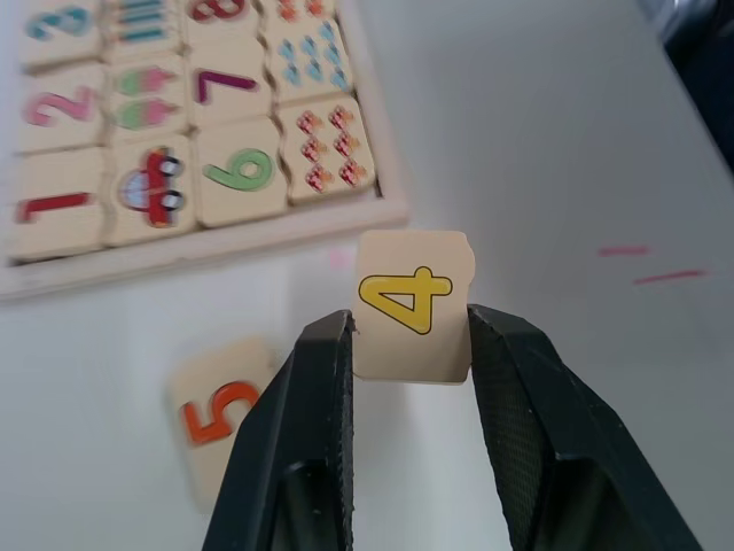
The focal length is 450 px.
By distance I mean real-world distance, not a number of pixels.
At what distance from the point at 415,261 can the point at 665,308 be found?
0.084 meters

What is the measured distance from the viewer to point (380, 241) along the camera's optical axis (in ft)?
0.339

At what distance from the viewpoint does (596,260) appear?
137 mm

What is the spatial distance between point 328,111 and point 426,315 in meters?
0.086

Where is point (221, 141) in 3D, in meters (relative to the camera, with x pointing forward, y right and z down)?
(0.146, -0.047, -0.043)

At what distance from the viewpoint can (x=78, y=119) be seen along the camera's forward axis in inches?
5.81

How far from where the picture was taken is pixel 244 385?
0.120 m

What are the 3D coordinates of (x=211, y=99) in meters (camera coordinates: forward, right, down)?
(0.151, -0.053, -0.059)

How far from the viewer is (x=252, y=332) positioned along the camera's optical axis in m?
0.128

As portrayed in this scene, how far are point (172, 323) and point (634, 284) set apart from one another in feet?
0.448

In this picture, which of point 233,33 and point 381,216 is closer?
point 381,216

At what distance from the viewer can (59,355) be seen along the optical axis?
0.126 meters

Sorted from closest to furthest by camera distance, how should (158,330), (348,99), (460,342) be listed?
(460,342) < (158,330) < (348,99)

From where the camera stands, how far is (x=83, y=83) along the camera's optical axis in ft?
0.502

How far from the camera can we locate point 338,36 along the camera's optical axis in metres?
0.163

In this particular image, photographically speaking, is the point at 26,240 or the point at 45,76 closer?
the point at 26,240

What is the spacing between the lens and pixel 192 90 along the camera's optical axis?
0.500 ft

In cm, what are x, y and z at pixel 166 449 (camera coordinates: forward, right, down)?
(11.7, -5.3, 4.6)

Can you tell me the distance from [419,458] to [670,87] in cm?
15.5

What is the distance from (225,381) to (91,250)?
59 millimetres

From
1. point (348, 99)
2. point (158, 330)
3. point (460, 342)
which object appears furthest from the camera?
point (348, 99)

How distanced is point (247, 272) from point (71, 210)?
5.8 cm

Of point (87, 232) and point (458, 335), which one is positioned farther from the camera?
point (87, 232)
